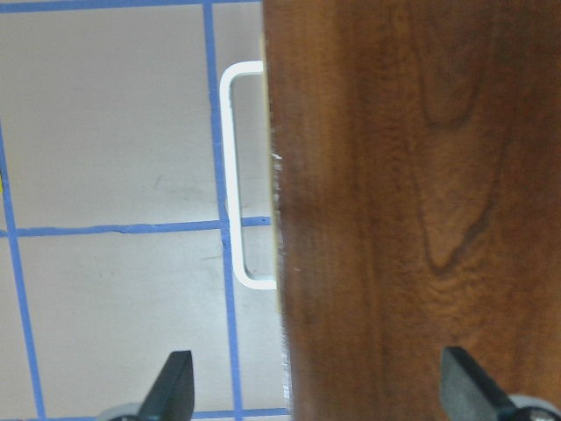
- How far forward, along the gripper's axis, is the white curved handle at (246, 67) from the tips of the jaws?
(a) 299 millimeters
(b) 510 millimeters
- a
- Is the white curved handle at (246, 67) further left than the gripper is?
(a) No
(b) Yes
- b
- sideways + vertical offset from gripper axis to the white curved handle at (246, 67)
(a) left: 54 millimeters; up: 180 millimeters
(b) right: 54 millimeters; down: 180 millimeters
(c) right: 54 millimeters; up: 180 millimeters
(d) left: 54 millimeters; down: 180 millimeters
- a
